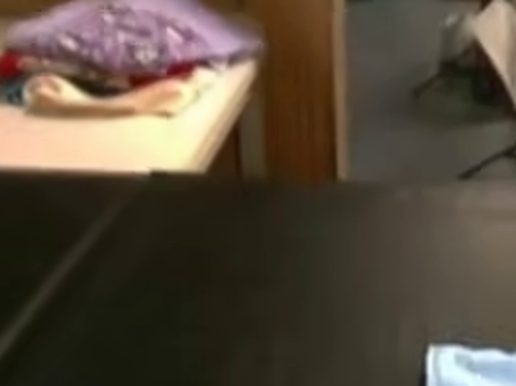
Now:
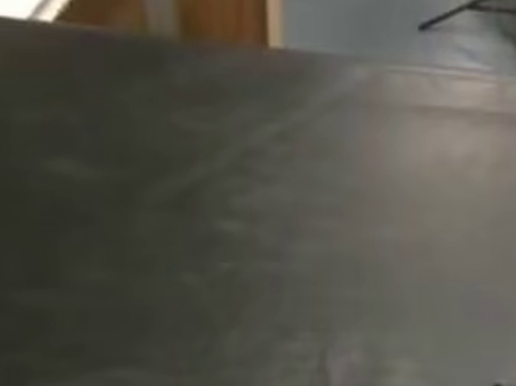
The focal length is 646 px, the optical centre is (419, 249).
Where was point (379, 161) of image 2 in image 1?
[421, 241]
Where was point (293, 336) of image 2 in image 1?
[374, 327]
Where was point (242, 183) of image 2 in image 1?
[339, 255]
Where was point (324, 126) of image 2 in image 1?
[386, 224]
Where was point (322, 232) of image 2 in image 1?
[388, 278]
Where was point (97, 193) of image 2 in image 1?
[257, 262]
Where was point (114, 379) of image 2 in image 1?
[280, 346]
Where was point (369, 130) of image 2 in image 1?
[414, 225]
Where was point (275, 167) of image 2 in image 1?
[358, 246]
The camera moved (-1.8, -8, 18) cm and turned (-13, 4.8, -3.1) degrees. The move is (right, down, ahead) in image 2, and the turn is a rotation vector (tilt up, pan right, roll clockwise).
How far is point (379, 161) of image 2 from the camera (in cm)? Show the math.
Same point in image 1: (421, 241)
Lens distortion: small
With the camera's turn undone = (421, 241) rotated by (13, -4.8, 3.1) degrees = (370, 90)
Disparity in y = 90 − 161 = -71 px
Pixels from centre = 90 − 249 = -159 px
Depth = (focal length × move down − pixels from centre × move ahead) / disparity = (646 × (-8) − (-159) × 18) / (-71) = (-5168 − (-2862)) / (-71) = -2306 / (-71) = 32.5 cm
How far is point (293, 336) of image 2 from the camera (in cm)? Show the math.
Same point in image 1: (374, 327)
Lens distortion: small
With the camera's turn undone = (374, 327) rotated by (13, -4.8, 3.1) degrees = (319, 176)
Disparity in y = 176 − 336 = -160 px
Pixels from centre = 176 − 249 = -73 px
Depth = (focal length × move down − pixels from centre × move ahead) / disparity = (646 × (-8) − (-73) × 18) / (-160) = (-5168 − (-1314)) / (-160) = -3854 / (-160) = 24.1 cm
